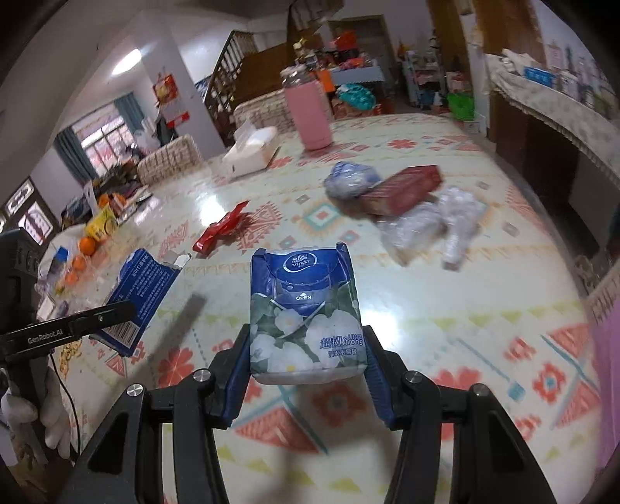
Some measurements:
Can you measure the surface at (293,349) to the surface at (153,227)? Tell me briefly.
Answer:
Straight line: 537 millimeters.
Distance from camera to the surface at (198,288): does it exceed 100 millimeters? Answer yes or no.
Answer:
Yes
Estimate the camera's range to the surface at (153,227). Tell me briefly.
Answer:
Roughly 477 millimeters from the viewpoint.
